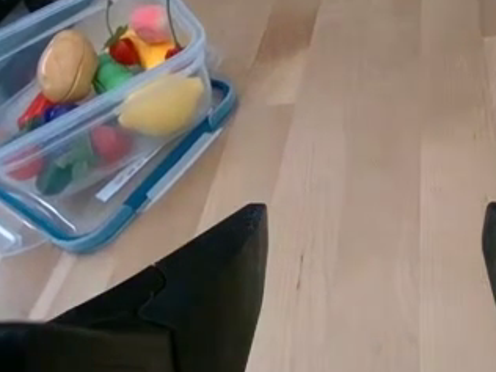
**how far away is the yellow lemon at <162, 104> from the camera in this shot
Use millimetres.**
That's 339 mm.

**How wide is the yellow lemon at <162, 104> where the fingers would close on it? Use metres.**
Probably around 0.052 m.

